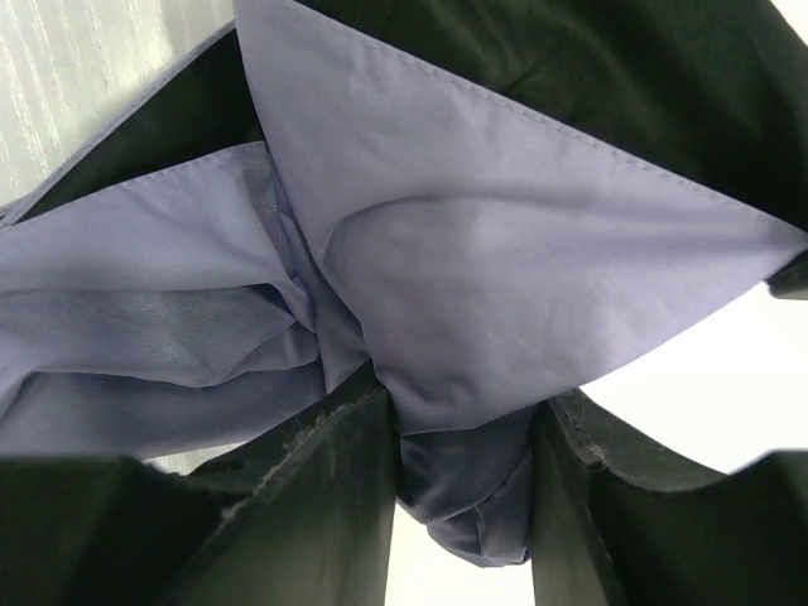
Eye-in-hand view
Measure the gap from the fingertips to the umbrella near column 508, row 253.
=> That's about 6.0 cm.
